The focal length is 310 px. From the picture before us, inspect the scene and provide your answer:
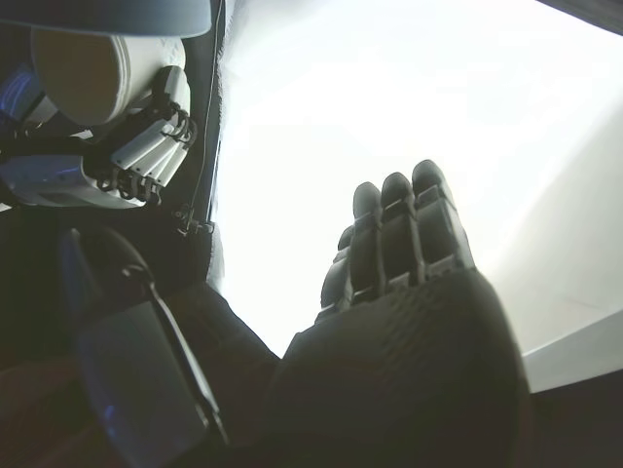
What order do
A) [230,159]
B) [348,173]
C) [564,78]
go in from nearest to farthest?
[564,78], [348,173], [230,159]

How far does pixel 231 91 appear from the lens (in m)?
0.435

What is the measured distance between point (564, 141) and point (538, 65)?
5.5 centimetres

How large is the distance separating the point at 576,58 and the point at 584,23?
19 mm

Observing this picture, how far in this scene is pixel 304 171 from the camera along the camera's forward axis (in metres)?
0.390

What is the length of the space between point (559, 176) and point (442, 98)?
0.108 meters

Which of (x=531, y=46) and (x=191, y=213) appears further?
(x=191, y=213)

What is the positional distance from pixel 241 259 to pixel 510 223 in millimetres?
456

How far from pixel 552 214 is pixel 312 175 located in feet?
0.831

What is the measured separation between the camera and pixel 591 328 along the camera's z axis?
0.224 meters

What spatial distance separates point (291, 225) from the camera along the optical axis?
17.52 inches

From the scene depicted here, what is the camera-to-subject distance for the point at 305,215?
1.371ft

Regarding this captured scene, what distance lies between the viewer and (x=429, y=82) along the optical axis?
255 millimetres

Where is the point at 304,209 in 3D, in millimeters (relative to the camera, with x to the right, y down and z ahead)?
(-37, -37, 414)

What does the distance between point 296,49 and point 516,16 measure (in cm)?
22.2

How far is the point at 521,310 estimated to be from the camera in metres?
0.265

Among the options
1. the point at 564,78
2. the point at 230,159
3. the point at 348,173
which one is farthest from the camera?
the point at 230,159

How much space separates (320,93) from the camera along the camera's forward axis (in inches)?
13.16

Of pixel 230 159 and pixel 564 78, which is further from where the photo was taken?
pixel 230 159

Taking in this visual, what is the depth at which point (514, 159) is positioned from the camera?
23.2cm

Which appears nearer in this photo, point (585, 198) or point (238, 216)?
point (585, 198)

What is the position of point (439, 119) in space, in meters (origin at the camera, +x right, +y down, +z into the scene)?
(0.092, -0.101, 0.260)

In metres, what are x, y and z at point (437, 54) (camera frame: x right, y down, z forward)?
(0.086, -0.149, 0.244)
